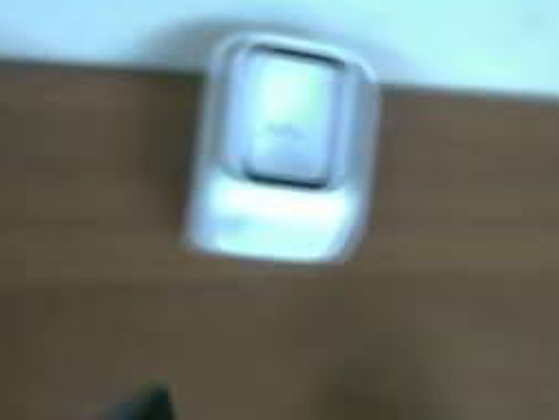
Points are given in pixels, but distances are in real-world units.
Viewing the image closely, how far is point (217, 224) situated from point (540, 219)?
25.0cm

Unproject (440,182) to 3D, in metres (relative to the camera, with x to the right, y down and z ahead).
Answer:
(0.122, -0.021, 0.529)

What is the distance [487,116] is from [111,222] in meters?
0.294

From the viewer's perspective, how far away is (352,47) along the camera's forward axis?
1.665ft

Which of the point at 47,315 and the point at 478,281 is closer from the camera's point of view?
the point at 47,315

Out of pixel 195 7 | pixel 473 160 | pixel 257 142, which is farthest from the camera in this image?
pixel 473 160

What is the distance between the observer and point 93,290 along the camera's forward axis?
46.0cm

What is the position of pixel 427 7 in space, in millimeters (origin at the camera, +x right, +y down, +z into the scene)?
(99, -135, 465)

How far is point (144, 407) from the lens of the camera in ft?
0.303

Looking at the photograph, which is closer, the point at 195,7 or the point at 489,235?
the point at 195,7

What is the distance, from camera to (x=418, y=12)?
0.470 m

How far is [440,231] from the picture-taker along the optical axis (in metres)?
0.513

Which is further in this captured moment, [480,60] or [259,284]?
[480,60]

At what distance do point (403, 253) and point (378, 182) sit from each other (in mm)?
56

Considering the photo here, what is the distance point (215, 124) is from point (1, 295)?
15.6 centimetres

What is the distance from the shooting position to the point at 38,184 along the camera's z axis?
480 mm

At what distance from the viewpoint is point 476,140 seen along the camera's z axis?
0.549 m

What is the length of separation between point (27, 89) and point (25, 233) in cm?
10.1

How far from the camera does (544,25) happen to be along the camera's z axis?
48.5cm

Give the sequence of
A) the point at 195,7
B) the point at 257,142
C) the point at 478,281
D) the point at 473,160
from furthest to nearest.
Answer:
the point at 473,160 → the point at 478,281 → the point at 195,7 → the point at 257,142

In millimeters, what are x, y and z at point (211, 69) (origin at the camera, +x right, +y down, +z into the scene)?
(-47, -101, 528)

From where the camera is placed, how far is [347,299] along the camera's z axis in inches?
18.98

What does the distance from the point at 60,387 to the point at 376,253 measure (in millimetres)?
209
